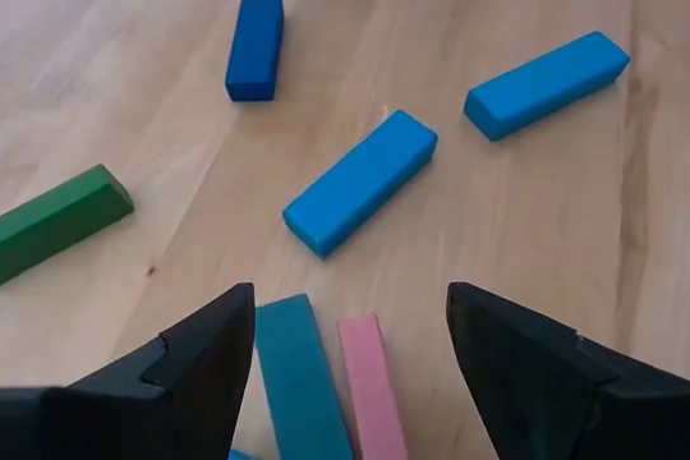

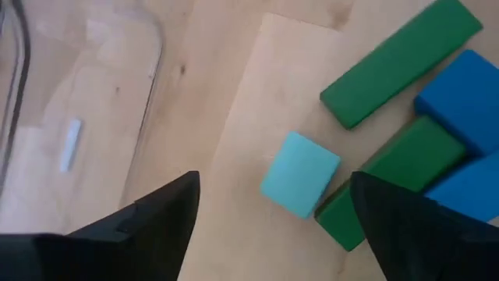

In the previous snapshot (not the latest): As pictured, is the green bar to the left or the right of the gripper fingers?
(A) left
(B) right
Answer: A
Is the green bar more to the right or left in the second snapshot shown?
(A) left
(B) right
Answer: B
